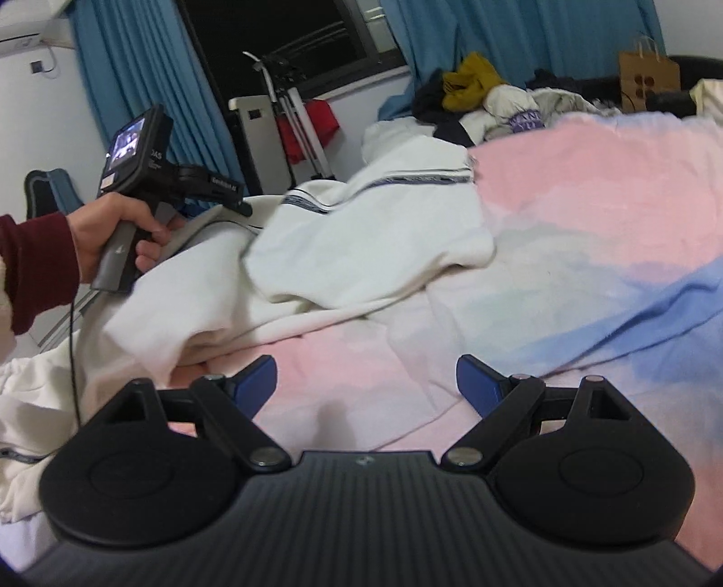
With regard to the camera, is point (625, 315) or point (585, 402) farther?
point (625, 315)

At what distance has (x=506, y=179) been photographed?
1.208 feet

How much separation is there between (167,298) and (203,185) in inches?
4.85

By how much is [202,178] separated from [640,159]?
1.670 feet

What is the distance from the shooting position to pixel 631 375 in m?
0.138

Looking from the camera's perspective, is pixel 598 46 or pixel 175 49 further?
pixel 175 49

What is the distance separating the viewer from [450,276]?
282mm

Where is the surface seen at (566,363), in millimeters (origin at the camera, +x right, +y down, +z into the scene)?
(112, 46, 163)

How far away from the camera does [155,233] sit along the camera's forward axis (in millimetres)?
279

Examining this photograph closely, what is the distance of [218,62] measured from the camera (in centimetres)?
139.7

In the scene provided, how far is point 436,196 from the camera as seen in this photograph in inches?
15.49

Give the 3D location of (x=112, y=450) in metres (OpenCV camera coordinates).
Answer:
(-0.052, 0.034, 0.046)

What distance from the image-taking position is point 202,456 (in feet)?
0.172

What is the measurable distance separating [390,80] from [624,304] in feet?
4.990

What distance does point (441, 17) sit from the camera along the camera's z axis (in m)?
1.071

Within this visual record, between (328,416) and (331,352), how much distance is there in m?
0.070

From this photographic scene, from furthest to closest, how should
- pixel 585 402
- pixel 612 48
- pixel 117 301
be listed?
pixel 612 48 > pixel 117 301 > pixel 585 402

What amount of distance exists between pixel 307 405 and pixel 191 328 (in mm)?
125

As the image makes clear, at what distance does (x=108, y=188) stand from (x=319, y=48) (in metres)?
1.587

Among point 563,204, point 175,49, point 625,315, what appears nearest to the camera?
point 625,315

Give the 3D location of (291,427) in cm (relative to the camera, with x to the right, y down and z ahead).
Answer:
(-4.9, 9.1, 19.4)

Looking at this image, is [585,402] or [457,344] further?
[457,344]

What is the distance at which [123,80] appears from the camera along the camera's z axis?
50.17 inches
